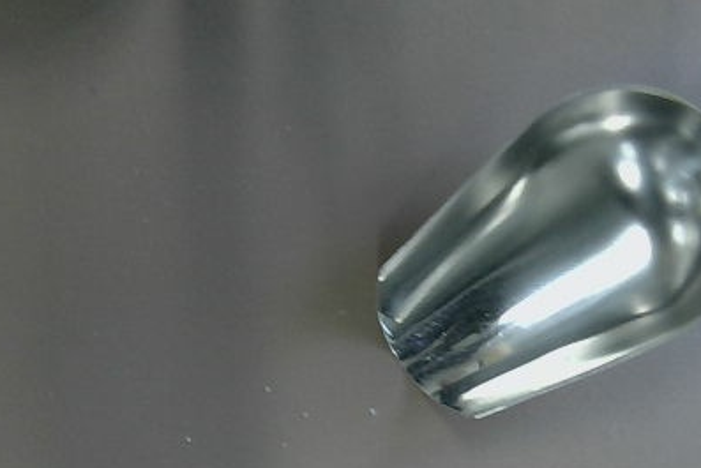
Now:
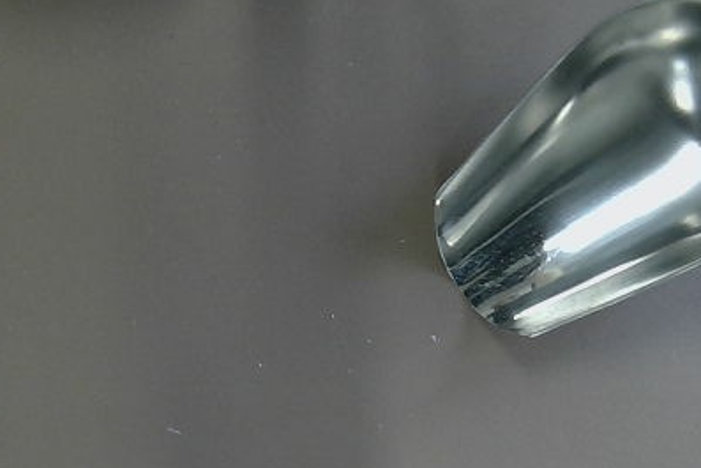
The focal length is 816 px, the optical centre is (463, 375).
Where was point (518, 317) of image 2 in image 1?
[465, 397]
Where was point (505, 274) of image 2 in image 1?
[451, 351]
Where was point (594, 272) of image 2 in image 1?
[541, 352]
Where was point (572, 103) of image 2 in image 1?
[523, 181]
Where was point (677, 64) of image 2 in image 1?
[625, 149]
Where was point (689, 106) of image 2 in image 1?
[636, 190]
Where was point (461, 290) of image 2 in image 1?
[404, 365]
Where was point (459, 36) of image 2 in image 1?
[405, 102]
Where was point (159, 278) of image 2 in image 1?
[80, 344]
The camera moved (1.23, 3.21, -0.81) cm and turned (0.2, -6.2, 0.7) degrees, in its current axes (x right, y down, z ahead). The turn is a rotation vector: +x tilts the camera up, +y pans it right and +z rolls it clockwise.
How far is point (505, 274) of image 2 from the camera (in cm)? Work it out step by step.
Match in image 1: (451, 351)
Lens distortion: small
Corrected for the turn = (451, 351) rotated by (-0.2, 6.2, -0.7) degrees = (539, 353)
Disparity in y = 353 - 274 = 79 px
Pixels from centre = 353 - 375 = -22 px
Depth = (focal length * move down - pixels from centre * move ahead) / disparity = (816 * 3.21 - (-22) * (-0.81)) / 79 = (2619.36 - 17.82) / 79 = 2601.54 / 79 = 32.9 cm
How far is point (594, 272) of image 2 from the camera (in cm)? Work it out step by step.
Match in image 1: (541, 352)
Lens distortion: small
Corrected for the turn = (541, 352) rotated by (-0.2, 6.2, -0.7) degrees = (631, 353)
Disparity in y = 353 - 272 = 81 px
Pixels from centre = 353 - 375 = -22 px
Depth = (focal length * move down - pixels from centre * move ahead) / disparity = (816 * 3.21 - (-22) * (-0.81)) / 81 = (2619.36 - 17.82) / 81 = 2601.54 / 81 = 32.1 cm
